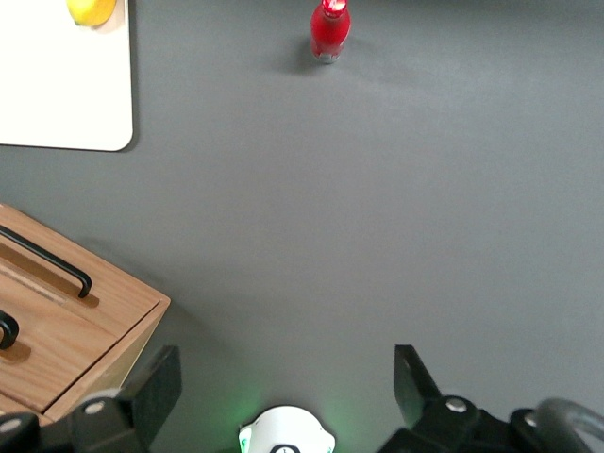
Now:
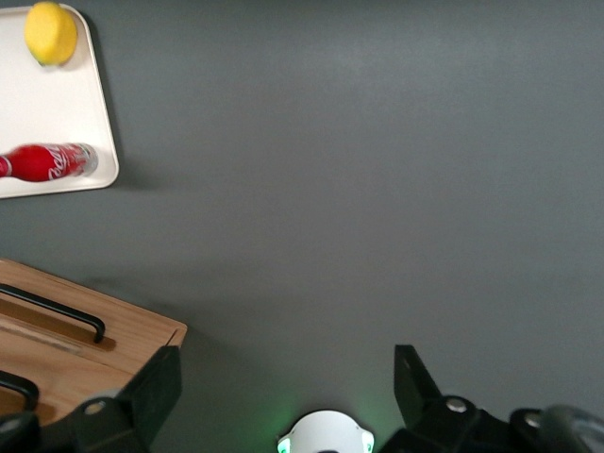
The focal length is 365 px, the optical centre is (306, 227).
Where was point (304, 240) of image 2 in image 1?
[298, 234]
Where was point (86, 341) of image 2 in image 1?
[71, 294]
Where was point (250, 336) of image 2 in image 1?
[230, 320]
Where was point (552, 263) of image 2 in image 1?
[534, 297]
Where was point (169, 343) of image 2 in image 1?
[150, 313]
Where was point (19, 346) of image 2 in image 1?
[6, 286]
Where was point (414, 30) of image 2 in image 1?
[436, 51]
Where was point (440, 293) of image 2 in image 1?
[422, 308]
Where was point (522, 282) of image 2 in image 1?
[503, 311]
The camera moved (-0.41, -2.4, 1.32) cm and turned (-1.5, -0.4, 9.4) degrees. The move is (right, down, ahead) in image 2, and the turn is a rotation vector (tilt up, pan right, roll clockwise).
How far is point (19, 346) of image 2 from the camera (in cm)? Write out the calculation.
Match in image 1: (6, 286)
Lens distortion: small
With the camera's turn undone = (6, 286) rotated by (1.5, 0.4, -9.4) degrees = (25, 323)
Disparity in y = 323 - 346 = -23 px
Pixels from centre = 323 - 227 = 96 px
Depth = (focal length × move down - pixels from centre × move ahead) / disparity = (365 × (-2.4) - 96 × 1.32) / (-23) = (-876 - 126.72) / (-23) = -1002.72 / (-23) = 43.6 cm
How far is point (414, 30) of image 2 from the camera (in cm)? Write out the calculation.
Match in image 1: (436, 51)
Lens distortion: small
With the camera's turn undone = (436, 51) rotated by (1.5, 0.4, -9.4) degrees = (409, 19)
Disparity in y = 19 - 30 = -11 px
Pixels from centre = 19 - 227 = -208 px
Depth = (focal length × move down - pixels from centre × move ahead) / disparity = (365 × (-2.4) - (-208) × 1.32) / (-11) = (-876 - (-274.56)) / (-11) = -601.44 / (-11) = 54.7 cm
